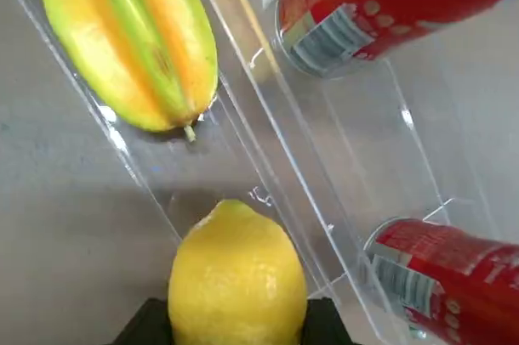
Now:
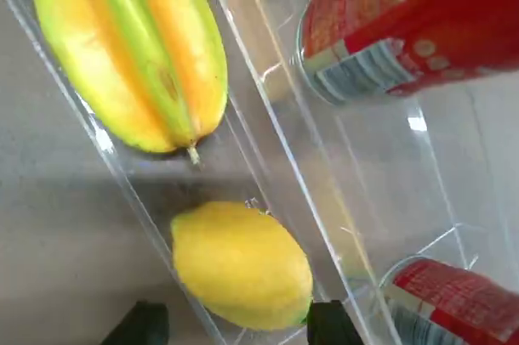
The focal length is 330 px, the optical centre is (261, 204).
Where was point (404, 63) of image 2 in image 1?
[360, 25]
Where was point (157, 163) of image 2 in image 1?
[160, 146]
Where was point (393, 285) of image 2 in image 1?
[376, 243]
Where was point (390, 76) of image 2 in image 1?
[352, 39]
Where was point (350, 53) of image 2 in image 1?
[316, 22]
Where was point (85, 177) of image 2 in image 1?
[93, 159]
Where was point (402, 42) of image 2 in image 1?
[354, 5]
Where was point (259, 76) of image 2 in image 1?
[246, 62]
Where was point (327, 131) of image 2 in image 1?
[318, 111]
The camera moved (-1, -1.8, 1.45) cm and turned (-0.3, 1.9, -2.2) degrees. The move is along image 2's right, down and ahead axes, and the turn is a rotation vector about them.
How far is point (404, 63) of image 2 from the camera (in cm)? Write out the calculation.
In image 1: (360, 25)
Lens distortion: small
Corrected for the turn = (360, 25) rotated by (0.3, -1.9, 2.2) degrees = (355, 28)
Parallax in x = 355 - 404 = -49 px
Pixels from centre = 355 - 261 = 94 px
Depth = (focal length · move right - pixels from centre · move ahead) / parallax = (330 · (-1) - 94 · 1.45) / (-49) = (-330 - 136.3) / (-49) = -466.3 / (-49) = 9.5 cm
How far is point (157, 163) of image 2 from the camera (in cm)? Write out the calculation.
In image 1: (160, 146)
Lens distortion: small
Corrected for the turn = (160, 146) rotated by (0.3, -1.9, 2.2) degrees = (150, 139)
Parallax in y = 139 - 163 = -24 px
Pixels from centre = 139 - 204 = -65 px
Depth = (focal length · move down - pixels from centre · move ahead) / parallax = (330 · (-1.8) - (-65) · 1.45) / (-24) = (-594 - (-94.25)) / (-24) = -499.75 / (-24) = 20.8 cm
